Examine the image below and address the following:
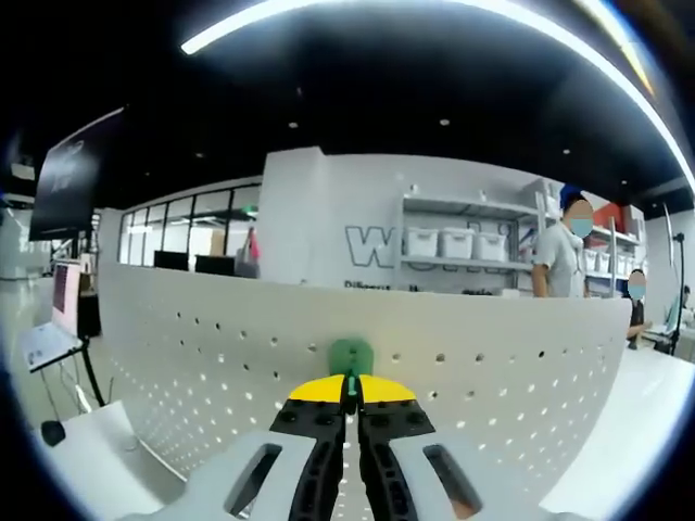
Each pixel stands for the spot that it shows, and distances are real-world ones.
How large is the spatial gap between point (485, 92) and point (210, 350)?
2.548 metres

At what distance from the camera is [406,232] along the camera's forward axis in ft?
6.864

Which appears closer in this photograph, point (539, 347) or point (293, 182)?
point (539, 347)

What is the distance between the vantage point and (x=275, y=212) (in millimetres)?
2585

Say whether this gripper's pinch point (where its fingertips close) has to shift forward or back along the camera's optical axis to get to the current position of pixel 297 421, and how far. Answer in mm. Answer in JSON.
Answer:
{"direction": "back", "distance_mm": 64}

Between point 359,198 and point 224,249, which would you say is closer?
point 359,198

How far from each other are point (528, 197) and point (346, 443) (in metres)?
2.931

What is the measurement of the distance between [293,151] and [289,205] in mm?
744

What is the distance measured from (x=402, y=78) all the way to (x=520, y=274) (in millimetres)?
2396

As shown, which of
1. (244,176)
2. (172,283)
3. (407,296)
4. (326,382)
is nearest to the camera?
(326,382)

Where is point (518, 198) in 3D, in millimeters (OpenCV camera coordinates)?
(2109, -892, 2245)

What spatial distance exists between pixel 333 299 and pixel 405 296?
0.134 feet

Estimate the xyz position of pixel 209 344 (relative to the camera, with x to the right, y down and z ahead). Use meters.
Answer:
(-0.113, 0.060, 0.150)

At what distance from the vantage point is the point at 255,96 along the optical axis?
174.0 cm

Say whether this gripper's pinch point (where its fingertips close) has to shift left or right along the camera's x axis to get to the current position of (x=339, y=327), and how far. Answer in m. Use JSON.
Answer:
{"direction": "left", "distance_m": 0.018}

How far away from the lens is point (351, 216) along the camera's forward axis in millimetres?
2626

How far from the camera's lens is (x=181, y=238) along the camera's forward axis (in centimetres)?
360.1

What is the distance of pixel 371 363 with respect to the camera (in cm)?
12.5

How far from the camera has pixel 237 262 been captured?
2447 mm

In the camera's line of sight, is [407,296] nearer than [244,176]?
Yes

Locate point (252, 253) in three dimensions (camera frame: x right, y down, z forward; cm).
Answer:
(-114.5, -17.6, 249.4)

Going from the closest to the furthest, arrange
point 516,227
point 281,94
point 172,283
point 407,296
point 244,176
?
1. point 407,296
2. point 172,283
3. point 281,94
4. point 516,227
5. point 244,176

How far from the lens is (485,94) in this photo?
4.707 feet

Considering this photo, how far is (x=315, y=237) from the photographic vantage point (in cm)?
260.8

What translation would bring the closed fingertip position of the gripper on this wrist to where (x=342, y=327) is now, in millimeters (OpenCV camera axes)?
(-16, -21, 4)

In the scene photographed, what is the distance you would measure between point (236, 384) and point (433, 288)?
236.0 centimetres

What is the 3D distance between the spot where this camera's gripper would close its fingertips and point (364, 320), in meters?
0.026
